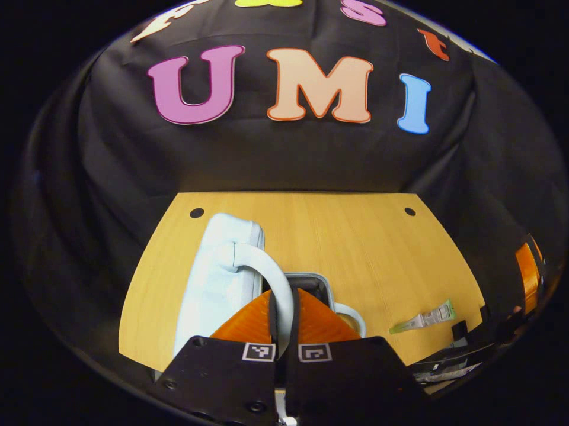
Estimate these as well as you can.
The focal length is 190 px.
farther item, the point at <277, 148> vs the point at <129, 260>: the point at <129, 260>
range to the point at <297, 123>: 52.1 cm
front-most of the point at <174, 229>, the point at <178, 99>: the point at <178, 99>
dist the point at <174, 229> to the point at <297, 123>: 55.1 cm
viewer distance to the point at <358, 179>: 70.1 cm
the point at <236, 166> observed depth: 62.7 cm
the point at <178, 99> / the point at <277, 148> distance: 38.3 cm
